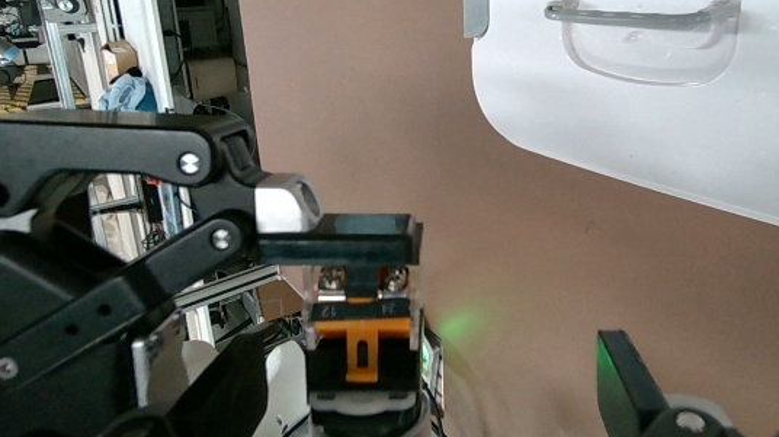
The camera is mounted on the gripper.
**In which lateral direction, left or right, does the switch at (365, 360) sit relative to the gripper? Reply in plain English.**
For alignment with the switch at (365, 360), the direction of travel is left.

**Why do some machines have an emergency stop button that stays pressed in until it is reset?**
It keeps the machine from restarting until someone deliberately releases the button.

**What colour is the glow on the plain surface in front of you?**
Green

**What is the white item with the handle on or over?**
The white item with the handle is on or over a plain brown surface.

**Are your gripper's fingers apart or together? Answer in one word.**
Apart

